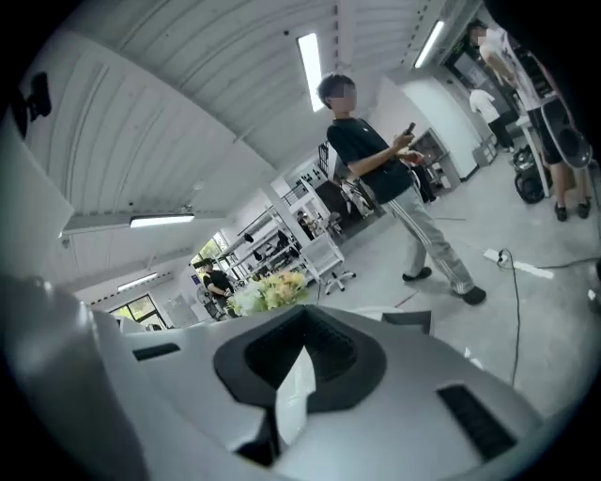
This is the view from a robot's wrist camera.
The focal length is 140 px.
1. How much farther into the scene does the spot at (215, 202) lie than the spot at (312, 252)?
0.95 metres.
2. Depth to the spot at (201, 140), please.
1.44 metres.
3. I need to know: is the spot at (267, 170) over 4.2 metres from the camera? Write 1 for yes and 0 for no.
0
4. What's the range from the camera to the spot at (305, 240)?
3.38 metres.
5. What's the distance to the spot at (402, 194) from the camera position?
0.77 metres.
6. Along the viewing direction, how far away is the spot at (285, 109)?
1.84 metres.
